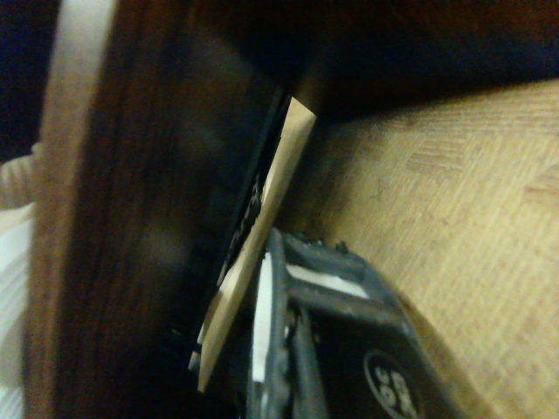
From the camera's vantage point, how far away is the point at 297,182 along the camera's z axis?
0.28 metres

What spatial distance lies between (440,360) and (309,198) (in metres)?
0.16

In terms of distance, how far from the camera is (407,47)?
0.11m

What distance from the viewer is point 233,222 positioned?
1.628ft

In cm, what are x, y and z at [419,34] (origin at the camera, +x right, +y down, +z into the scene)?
(5.9, -5.6, 10.0)

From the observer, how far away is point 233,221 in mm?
497

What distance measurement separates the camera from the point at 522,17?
71 mm

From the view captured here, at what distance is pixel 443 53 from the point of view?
0.334 feet

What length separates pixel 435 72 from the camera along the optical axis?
0.12 m

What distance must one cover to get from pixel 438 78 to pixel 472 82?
0.01 m

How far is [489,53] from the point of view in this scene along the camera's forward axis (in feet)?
0.29

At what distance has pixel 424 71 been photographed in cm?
11.7

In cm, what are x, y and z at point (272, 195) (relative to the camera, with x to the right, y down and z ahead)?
(1.4, 1.8, 38.5)

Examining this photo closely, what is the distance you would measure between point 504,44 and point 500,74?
15 mm

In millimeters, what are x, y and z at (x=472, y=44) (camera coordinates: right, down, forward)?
(71, -47, 90)
